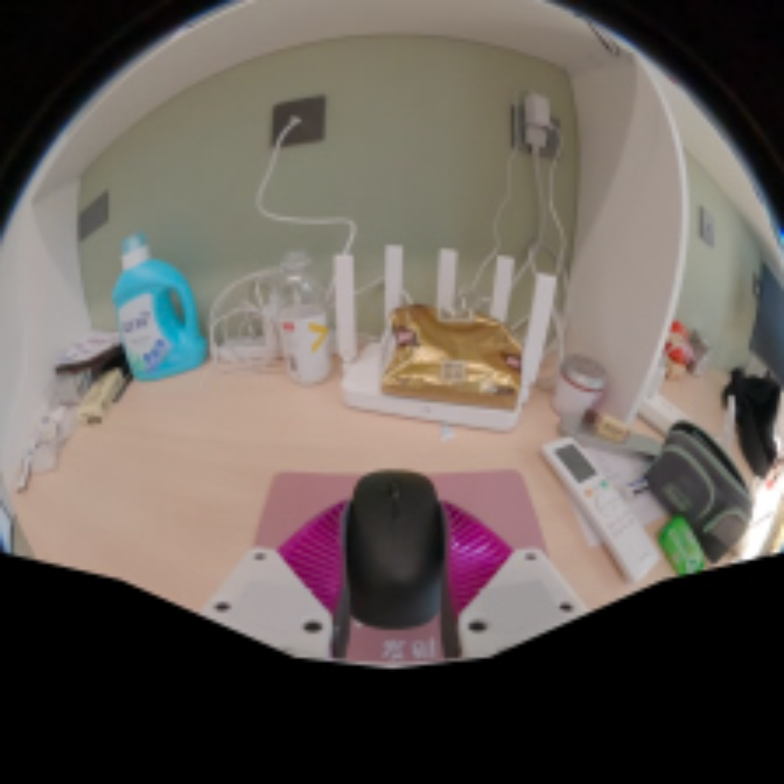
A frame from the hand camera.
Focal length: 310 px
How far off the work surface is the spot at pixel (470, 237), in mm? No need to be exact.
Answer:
about 193 mm
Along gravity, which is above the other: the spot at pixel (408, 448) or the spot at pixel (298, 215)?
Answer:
the spot at pixel (298, 215)
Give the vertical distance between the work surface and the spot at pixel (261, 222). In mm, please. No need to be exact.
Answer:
about 230 mm
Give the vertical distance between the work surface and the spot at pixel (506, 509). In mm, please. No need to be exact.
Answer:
about 0 mm
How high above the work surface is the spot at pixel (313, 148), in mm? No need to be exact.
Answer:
about 348 mm
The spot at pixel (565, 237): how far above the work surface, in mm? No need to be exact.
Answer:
about 220 mm
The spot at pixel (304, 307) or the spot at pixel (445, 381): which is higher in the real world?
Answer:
the spot at pixel (304, 307)
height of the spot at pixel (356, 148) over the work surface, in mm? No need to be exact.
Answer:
about 340 mm
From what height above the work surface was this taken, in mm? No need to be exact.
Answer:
about 249 mm
